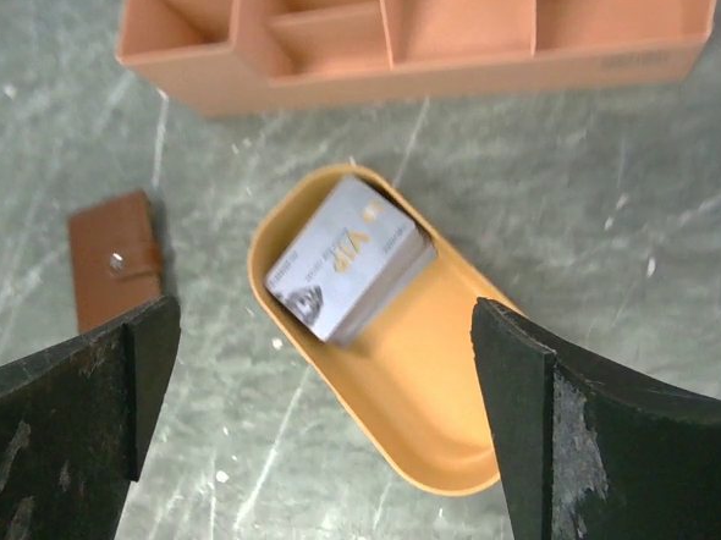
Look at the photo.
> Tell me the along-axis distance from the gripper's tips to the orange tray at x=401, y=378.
Approx. 6.2 centimeters.
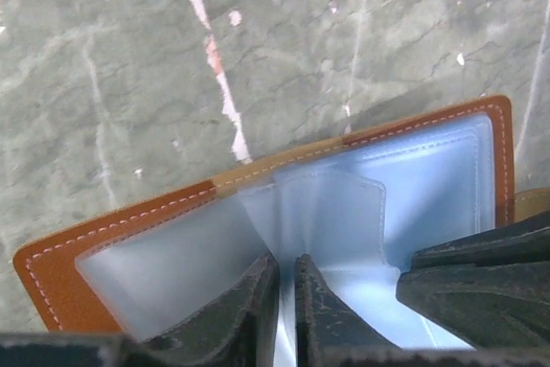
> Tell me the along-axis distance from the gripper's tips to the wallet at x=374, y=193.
Approx. 1.8 centimeters.
